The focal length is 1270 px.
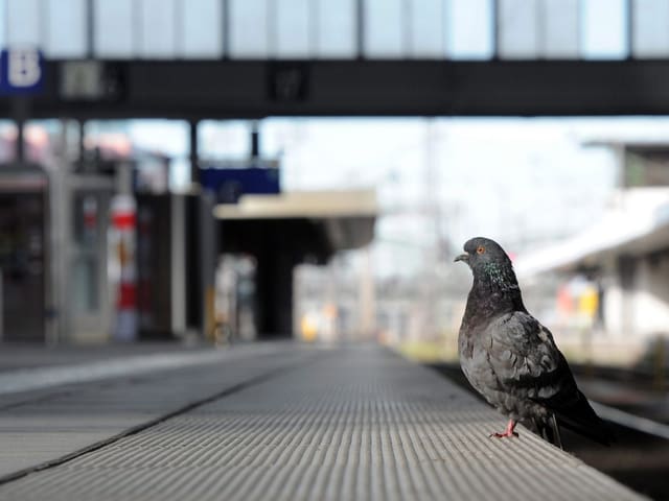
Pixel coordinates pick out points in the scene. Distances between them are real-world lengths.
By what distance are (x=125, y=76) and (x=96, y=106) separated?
82cm

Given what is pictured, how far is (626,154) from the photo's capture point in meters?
64.2

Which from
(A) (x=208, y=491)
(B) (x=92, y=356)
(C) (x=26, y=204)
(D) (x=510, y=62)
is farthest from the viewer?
(C) (x=26, y=204)

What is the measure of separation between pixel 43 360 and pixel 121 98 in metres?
8.19

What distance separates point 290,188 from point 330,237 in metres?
11.4

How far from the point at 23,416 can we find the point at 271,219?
4022cm

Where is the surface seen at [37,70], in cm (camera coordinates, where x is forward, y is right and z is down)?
(2378, -558, -338)

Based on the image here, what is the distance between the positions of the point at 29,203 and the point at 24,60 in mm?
6888

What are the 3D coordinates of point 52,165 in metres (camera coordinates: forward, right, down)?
(28.95, -6.43, -1.95)

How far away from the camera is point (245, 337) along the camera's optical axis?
53.3m

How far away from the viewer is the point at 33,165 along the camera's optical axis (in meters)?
28.5

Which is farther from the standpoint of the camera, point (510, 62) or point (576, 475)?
point (510, 62)

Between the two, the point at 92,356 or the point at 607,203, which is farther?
the point at 607,203

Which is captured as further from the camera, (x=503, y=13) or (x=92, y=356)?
(x=503, y=13)

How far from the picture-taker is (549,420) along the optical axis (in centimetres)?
534

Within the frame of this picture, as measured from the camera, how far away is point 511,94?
23.5 metres

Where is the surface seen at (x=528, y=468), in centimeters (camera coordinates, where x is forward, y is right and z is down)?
(453, 69, 78)

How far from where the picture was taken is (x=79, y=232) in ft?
98.1

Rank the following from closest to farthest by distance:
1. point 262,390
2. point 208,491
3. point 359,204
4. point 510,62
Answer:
point 208,491 → point 262,390 → point 510,62 → point 359,204

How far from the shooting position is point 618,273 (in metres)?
59.8

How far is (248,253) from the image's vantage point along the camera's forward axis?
60.5m

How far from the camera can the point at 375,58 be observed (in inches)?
965

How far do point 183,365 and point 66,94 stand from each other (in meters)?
9.73
